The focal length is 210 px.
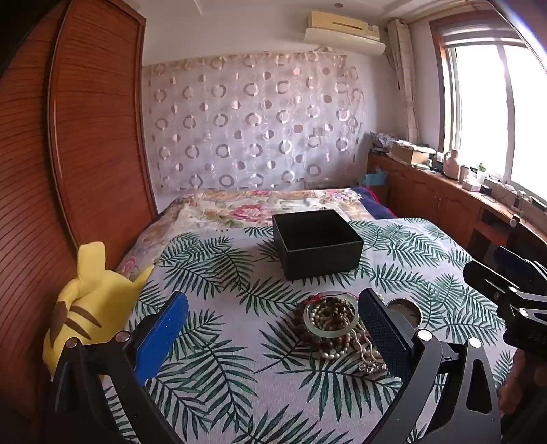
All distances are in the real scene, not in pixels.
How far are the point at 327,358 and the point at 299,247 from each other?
229 mm

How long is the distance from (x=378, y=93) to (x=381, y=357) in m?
2.56

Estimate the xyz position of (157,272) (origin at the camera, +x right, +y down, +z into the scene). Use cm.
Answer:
(-21.5, 7.4, 34.2)

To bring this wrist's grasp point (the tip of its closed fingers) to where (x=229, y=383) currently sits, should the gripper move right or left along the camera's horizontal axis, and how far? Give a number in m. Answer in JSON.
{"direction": "left", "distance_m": 0.047}

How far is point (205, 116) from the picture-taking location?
70.68 inches

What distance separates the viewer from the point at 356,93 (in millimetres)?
1763

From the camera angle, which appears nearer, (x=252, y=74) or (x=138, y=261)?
(x=138, y=261)

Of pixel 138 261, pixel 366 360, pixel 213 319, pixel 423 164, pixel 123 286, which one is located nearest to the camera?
pixel 366 360

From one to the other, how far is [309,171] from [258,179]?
554 mm

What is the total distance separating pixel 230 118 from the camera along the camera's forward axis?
183.9 cm

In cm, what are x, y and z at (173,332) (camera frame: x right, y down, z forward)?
(-4.9, 4.9, 8.7)

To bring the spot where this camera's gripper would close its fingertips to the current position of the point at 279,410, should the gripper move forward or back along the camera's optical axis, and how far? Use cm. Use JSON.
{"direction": "forward", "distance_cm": 2.0}

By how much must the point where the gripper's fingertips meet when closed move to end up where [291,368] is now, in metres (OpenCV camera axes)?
(0.021, 0.115, 0.065)

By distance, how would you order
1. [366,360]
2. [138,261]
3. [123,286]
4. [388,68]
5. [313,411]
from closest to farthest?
[313,411] → [366,360] → [123,286] → [138,261] → [388,68]

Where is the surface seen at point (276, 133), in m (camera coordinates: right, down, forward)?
(0.036, -1.000, 1.962)

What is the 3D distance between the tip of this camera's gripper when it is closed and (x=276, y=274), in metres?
0.21

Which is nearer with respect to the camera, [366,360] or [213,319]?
[366,360]

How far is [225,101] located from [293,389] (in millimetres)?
2199

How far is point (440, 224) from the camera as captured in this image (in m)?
1.20

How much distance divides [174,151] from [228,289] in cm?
210.3

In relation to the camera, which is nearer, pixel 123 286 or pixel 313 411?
pixel 313 411

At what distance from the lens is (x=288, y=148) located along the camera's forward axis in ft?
6.72

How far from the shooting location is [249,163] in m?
2.08

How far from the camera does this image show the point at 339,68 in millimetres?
1624

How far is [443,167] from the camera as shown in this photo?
1311 mm

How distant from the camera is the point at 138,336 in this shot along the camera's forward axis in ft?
0.21

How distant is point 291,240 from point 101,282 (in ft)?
1.72
